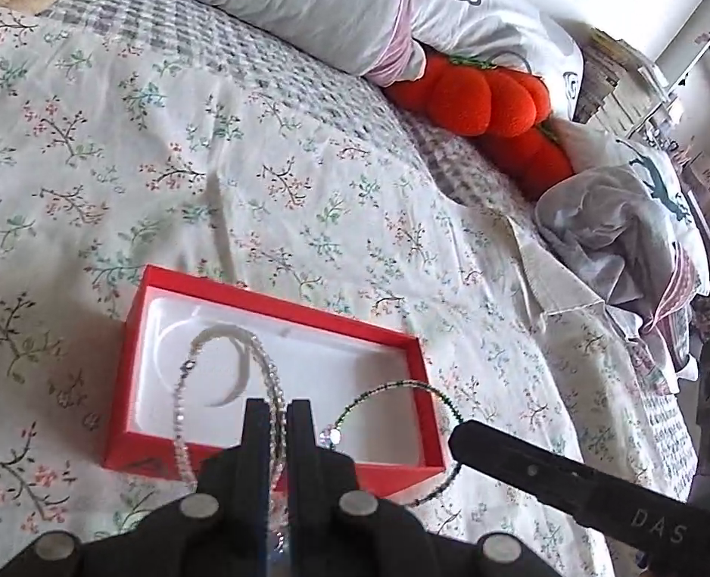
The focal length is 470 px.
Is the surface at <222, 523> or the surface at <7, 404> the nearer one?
surface at <222, 523>

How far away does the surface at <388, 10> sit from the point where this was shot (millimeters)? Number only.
628

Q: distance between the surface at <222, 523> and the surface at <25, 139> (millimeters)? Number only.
357

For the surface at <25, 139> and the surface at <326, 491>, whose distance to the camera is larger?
surface at <25, 139>

